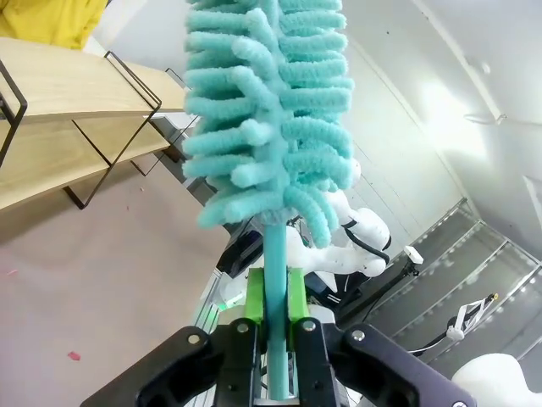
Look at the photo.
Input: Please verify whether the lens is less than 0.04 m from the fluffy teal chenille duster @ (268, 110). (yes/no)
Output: no
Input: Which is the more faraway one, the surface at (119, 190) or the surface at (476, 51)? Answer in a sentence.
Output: The surface at (476, 51) lies farther out.
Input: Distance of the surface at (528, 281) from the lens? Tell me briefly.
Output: Approximately 2.101 m.
